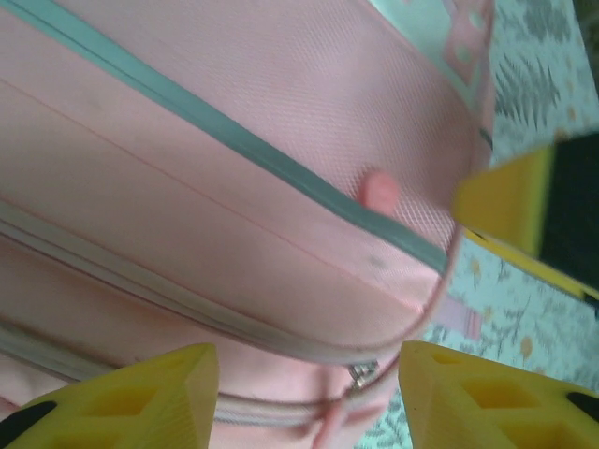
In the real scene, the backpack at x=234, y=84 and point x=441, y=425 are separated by 12.0 cm, point to point.
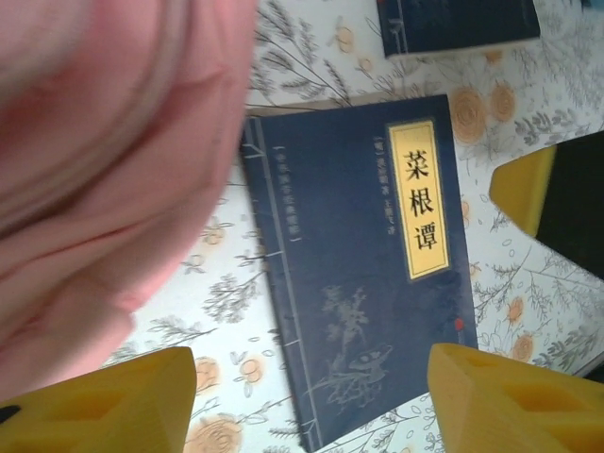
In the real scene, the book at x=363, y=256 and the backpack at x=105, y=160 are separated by 14.0 cm, point to point.
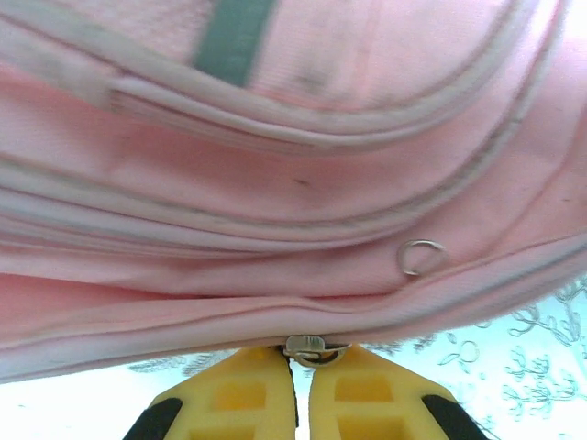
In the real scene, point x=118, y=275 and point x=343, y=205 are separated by 4.7 cm, point to point.
